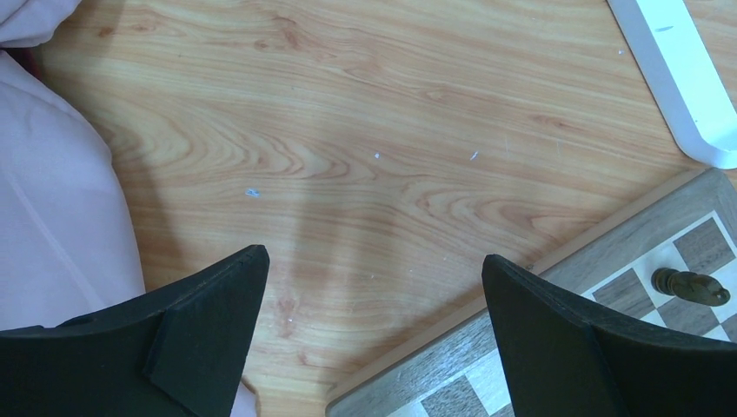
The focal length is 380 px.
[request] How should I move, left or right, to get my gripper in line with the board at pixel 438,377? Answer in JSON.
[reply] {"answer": "right"}
